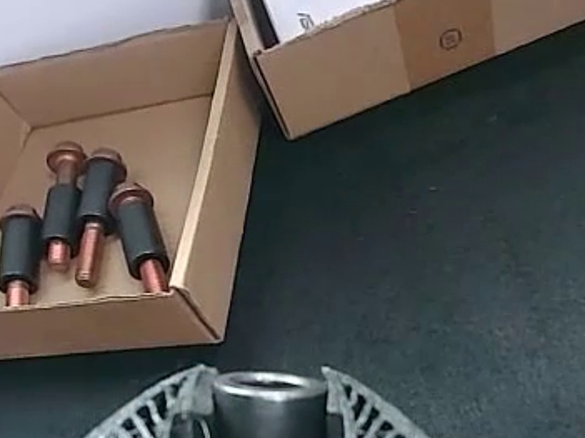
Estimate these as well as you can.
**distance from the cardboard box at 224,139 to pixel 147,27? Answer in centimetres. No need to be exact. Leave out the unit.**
14

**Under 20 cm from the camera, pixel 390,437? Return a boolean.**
True

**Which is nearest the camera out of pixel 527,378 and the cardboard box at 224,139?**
pixel 527,378

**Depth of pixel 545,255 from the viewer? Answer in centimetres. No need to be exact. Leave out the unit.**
29

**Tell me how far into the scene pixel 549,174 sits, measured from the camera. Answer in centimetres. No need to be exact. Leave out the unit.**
31

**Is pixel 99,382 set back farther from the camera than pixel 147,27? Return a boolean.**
False

